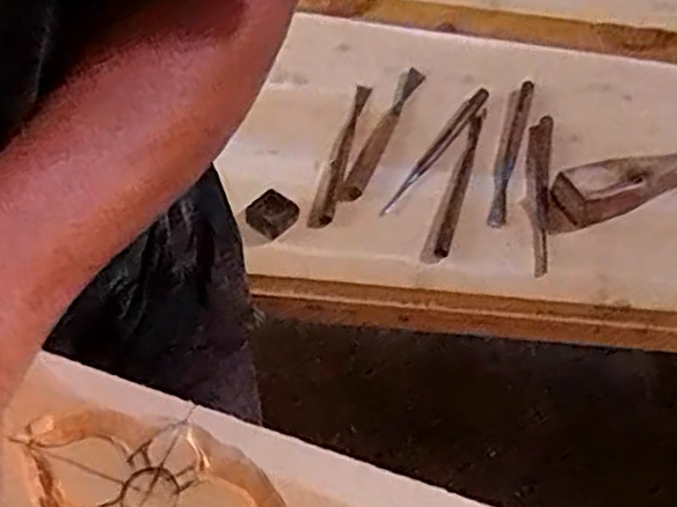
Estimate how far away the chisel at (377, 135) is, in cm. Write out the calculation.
Edge pixels: (416, 68), (344, 201)
True size ≈ 19.5 cm
Apparent size = √((416 - 344)² + (201 - 68)²) = 151 px
Focal length ≈ 780 px
Distance = focal length × true size / apparent size = 780 × 19.5 / 151 = 100.7 cm
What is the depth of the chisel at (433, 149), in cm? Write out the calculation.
Edge pixels: (485, 88), (383, 214)
True size ≈ 20.3 cm
Apparent size = √((485 - 383)² + (214 - 88)²) = 162 px
Distance = focal length × true size / apparent size = 780 × 20.3 / 162 = 97.7 cm
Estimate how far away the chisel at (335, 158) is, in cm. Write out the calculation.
Edge pixels: (364, 86), (316, 229)
True size ≈ 18.9 cm
Apparent size = √((364 - 316)² + (229 - 86)²) = 151 px
Distance = focal length × true size / apparent size = 780 × 18.9 / 151 = 97.6 cm
